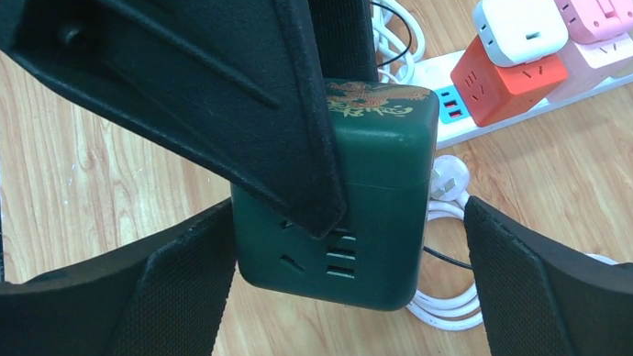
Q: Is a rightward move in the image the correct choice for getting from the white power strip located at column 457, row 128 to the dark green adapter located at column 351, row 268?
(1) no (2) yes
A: (1)
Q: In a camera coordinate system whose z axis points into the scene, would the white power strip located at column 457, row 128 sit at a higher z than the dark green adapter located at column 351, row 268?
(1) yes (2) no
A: (1)
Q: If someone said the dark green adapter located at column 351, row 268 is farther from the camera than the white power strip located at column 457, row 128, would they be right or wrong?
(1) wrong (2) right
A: (1)
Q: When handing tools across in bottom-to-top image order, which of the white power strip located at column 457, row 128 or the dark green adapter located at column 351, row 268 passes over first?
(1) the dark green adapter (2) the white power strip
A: (1)
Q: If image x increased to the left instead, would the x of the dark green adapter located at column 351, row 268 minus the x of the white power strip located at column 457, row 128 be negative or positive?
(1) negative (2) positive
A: (2)
